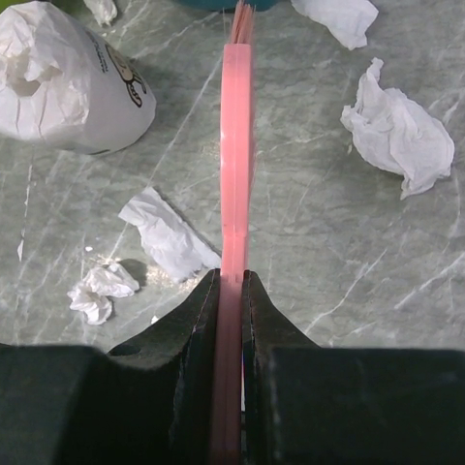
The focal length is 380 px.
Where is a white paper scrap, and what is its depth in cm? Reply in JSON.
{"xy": [399, 138], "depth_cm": 32.5}
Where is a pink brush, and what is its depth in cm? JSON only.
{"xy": [235, 107], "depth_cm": 12.7}
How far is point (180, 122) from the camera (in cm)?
38.7
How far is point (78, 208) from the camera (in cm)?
41.4
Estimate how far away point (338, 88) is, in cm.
35.6
